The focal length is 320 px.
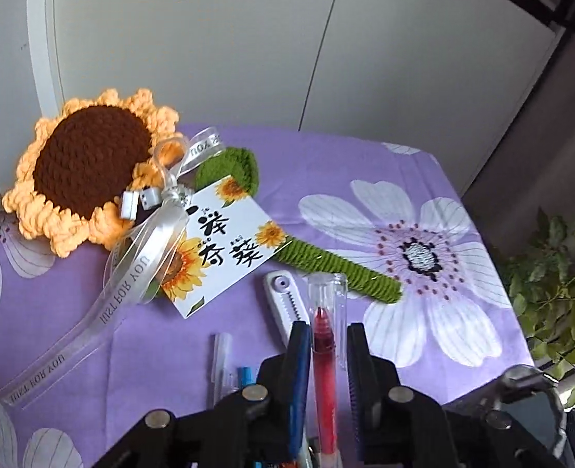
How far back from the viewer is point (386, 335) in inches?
10.09

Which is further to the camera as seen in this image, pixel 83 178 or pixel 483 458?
pixel 83 178

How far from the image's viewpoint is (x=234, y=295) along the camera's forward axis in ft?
0.85

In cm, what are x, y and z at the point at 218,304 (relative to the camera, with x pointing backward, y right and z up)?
(-25.3, -5.8, -5.6)

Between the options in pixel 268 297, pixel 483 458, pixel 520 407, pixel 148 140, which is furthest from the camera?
pixel 148 140

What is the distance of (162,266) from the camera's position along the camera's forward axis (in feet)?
0.74

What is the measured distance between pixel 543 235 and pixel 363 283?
459 mm

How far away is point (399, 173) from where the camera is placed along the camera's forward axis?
1.354 feet

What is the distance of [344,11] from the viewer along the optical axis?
463 mm

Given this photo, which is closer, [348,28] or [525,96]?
[348,28]

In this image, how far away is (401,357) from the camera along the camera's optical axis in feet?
0.80

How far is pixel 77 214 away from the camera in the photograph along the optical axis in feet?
0.80

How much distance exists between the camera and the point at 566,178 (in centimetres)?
53.7

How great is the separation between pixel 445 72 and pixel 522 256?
417 mm

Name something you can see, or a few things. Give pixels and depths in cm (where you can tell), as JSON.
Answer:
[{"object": "white correction tape", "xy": [282, 302], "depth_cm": 24.8}, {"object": "crocheted sunflower", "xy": [87, 167], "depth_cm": 23.8}, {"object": "purple flowered tablecloth", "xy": [127, 380], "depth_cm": 19.9}, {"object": "red pen", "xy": [324, 380]}]

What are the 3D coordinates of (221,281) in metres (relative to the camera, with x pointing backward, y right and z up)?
(-0.240, -0.051, -0.036)

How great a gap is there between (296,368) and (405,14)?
2.037 ft

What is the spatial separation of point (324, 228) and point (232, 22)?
41.4 centimetres
